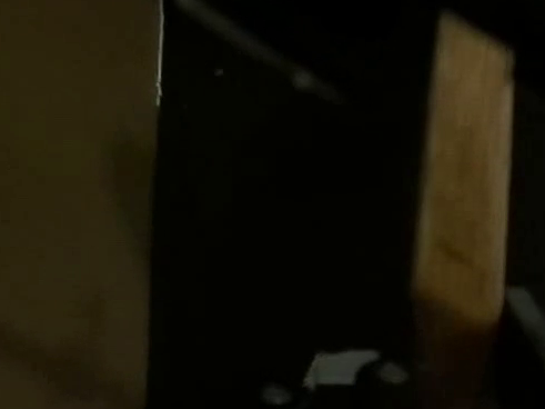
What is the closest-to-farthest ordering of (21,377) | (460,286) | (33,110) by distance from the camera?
(460,286)
(21,377)
(33,110)

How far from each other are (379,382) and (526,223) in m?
0.355

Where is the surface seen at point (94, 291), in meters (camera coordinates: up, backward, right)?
(-0.053, -0.488, -0.106)

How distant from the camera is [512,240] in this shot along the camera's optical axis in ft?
1.494

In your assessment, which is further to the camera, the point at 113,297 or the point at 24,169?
the point at 113,297

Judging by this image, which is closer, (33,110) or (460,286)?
(460,286)

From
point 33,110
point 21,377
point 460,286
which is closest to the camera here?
point 460,286

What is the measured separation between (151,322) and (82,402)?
0.302 ft

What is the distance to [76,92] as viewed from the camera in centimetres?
51.3

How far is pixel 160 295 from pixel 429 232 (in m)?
0.399

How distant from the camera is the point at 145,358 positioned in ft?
1.719

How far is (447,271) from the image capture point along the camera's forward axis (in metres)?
0.159

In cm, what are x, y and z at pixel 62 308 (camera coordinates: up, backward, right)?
(-5.9, -45.8, -11.8)

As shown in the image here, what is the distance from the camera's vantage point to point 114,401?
1.588ft

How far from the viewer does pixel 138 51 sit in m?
0.594

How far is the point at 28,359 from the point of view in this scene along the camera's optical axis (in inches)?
16.62

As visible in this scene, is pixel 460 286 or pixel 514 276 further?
pixel 514 276

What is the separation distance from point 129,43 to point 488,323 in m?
0.472

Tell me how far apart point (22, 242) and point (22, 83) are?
0.092 m

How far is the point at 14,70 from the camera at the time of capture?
1.514 feet

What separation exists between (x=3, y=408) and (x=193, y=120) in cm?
25.9

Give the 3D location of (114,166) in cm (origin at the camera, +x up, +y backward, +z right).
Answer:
(2.4, -53.7, -10.2)

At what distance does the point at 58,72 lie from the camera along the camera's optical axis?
1.638ft
